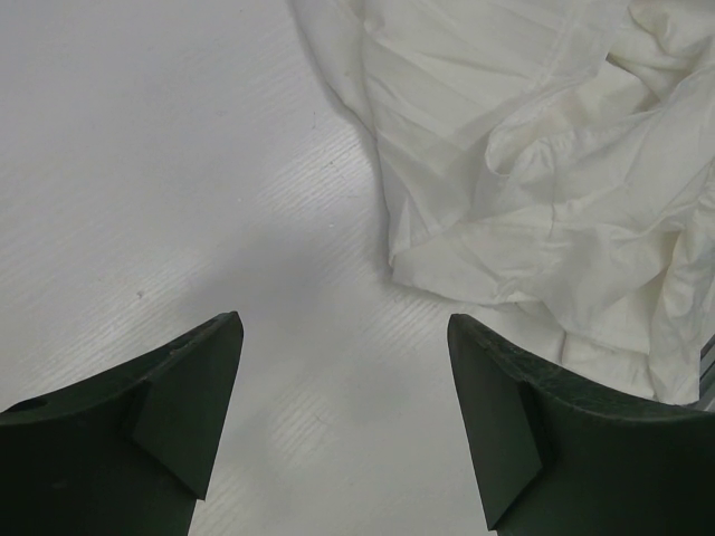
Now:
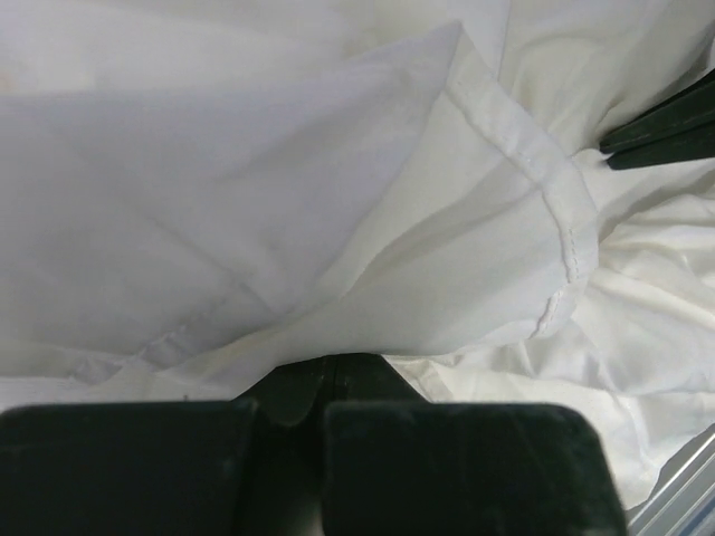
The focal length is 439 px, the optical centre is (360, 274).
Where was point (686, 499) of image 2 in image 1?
out of view
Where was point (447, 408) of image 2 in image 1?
on the gripper
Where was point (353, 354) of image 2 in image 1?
on the gripper
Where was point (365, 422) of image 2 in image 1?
on the gripper
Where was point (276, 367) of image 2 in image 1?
on the gripper
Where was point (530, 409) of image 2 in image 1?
on the gripper
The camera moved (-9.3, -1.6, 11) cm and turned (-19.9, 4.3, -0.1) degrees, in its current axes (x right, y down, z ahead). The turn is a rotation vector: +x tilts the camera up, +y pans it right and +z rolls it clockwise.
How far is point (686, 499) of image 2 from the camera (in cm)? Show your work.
Same point in image 1: out of view, so can't triangulate
Depth ≈ 30.7 cm
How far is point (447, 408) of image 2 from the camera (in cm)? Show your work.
Same point in image 1: it moves with the camera, so can't triangulate
Depth ≈ 3.4 cm
